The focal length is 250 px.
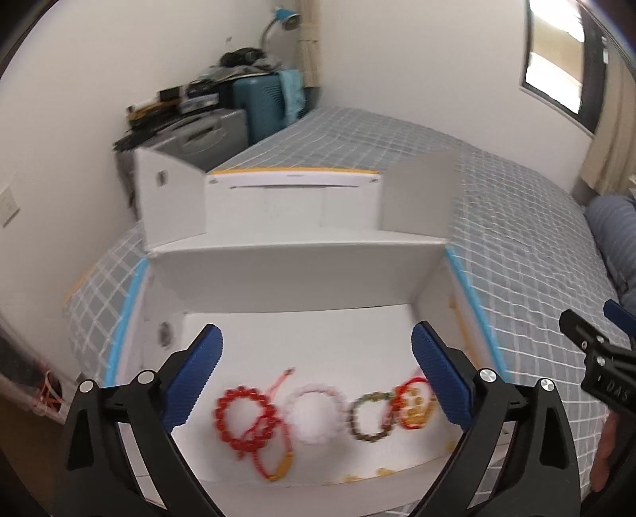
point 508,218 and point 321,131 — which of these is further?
point 321,131

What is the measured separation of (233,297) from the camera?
0.930 feet

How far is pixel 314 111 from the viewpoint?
1.01 metres

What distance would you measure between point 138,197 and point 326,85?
1179mm

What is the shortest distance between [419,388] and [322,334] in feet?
0.46

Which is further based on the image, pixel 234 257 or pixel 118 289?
pixel 118 289

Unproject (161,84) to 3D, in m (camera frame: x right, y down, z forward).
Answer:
(-0.559, -0.637, 0.571)

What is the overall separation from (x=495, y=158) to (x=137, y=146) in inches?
53.74

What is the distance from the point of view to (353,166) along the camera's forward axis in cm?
68.2

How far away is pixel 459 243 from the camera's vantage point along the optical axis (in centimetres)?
45.8

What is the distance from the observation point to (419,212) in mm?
316

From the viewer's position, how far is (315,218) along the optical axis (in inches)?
17.85

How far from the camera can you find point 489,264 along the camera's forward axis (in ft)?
1.36

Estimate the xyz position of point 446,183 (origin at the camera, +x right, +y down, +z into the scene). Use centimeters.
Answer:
(15.6, -9.3, 25.3)

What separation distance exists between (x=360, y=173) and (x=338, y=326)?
299 millimetres

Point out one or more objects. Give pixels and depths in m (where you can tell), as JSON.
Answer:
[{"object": "green bead bracelet", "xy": [369, 417]}, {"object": "open white box", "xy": [294, 278], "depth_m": 0.268}, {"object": "red bead bracelet", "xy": [242, 417]}, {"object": "white bead bracelet", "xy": [315, 416]}]

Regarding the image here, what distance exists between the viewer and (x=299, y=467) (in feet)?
0.61

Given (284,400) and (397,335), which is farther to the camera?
(397,335)
